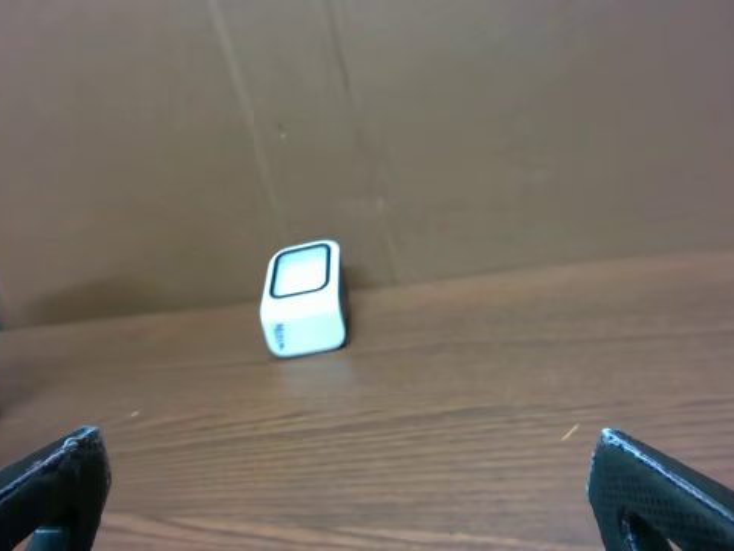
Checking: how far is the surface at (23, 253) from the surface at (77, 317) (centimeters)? 14.1 centimeters
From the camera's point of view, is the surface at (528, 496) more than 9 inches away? Yes
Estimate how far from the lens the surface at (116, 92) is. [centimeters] 65.4 centimeters
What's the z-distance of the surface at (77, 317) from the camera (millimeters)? 862 millimeters
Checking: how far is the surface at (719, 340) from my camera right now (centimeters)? 41.7 centimeters
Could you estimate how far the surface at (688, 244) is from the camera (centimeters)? 56.6 centimeters
